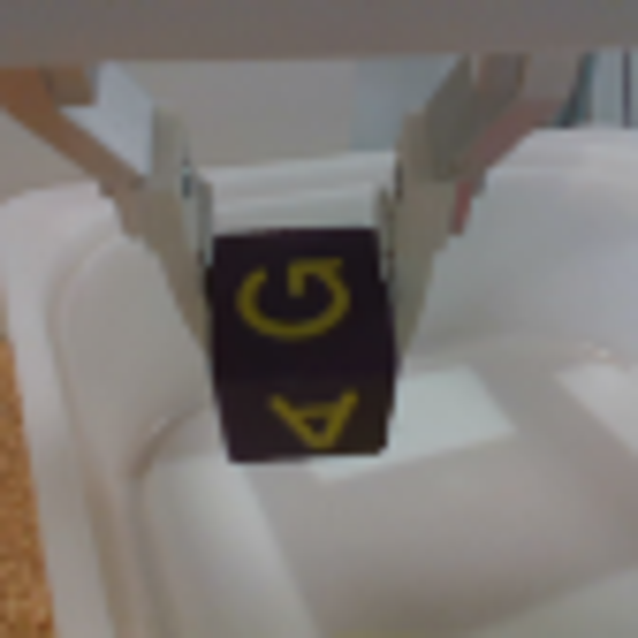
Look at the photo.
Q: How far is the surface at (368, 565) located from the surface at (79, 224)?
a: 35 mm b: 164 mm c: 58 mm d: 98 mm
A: b
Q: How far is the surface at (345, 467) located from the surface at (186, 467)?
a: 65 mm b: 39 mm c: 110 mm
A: a
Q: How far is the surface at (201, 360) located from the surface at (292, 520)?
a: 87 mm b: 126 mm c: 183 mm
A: a
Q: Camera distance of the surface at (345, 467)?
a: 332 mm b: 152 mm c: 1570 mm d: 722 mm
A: a
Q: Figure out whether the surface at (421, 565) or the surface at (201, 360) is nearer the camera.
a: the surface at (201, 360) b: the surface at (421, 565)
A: b
